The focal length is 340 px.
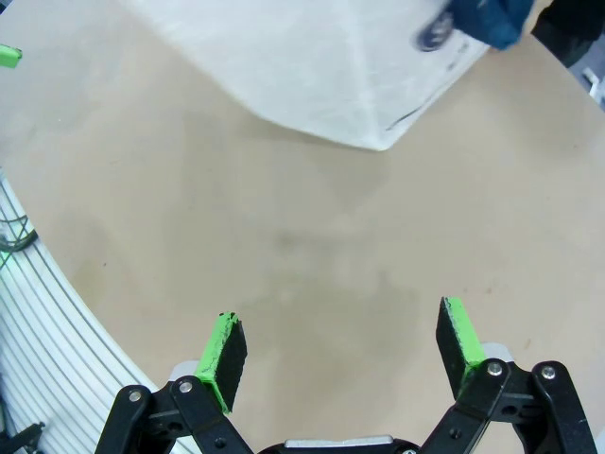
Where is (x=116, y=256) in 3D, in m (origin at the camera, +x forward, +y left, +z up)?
(0.304, 0.188, -0.023)

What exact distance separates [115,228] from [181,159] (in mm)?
97

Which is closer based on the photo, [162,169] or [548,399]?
[548,399]

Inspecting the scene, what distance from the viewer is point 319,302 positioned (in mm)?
304

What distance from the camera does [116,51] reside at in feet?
1.138

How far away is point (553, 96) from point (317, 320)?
0.400 meters

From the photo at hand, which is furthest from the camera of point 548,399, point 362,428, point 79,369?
point 79,369

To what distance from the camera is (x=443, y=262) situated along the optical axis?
1.020 feet

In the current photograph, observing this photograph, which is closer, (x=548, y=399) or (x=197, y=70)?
(x=548, y=399)

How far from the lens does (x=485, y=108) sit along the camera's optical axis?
1.093ft

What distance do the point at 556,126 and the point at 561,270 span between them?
176 mm

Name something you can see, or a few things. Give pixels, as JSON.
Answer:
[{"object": "bag", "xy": [312, 66]}]

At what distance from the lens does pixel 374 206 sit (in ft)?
1.040

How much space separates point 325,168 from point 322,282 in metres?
0.106

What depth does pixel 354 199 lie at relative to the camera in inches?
12.50

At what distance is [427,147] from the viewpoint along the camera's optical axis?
0.326 m

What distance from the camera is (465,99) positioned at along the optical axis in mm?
334

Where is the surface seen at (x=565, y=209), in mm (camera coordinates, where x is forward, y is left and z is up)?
(320, -301, 28)
